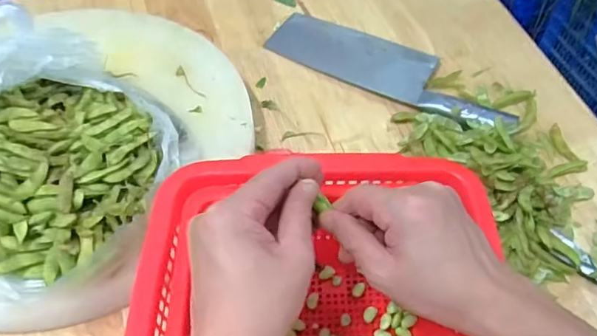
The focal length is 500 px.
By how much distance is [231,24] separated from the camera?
0.671 m

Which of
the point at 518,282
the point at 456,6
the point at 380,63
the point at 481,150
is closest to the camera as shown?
the point at 518,282

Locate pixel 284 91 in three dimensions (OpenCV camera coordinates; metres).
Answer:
(-0.016, -0.089, 0.599)

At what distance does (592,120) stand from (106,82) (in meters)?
0.528

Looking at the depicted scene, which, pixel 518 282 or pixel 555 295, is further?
pixel 555 295

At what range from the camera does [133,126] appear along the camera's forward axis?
0.471 meters

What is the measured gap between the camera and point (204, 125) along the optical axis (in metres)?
0.516

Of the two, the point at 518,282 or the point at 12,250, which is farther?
the point at 12,250

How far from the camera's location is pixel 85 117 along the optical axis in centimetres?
47.9

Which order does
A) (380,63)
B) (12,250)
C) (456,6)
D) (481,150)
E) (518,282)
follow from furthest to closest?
1. (456,6)
2. (380,63)
3. (481,150)
4. (12,250)
5. (518,282)

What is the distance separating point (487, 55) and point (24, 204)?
54.4 cm

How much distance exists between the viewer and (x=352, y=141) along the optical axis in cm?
55.1

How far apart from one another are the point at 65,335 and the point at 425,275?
31.1 cm

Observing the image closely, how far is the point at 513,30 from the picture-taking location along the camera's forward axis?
2.178 ft

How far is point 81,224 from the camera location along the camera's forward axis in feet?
1.374

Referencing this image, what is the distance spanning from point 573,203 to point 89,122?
1.569 ft

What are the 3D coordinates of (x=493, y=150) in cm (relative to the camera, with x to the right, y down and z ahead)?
(19.8, -1.8, 49.9)

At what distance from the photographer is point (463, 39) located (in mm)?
659

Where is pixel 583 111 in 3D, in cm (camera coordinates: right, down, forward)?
(33.6, -6.6, 57.4)

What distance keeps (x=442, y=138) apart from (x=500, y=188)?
8.5 cm

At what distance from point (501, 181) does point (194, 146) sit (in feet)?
0.984

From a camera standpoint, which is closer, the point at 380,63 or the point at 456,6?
the point at 380,63

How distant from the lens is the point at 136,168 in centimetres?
45.4
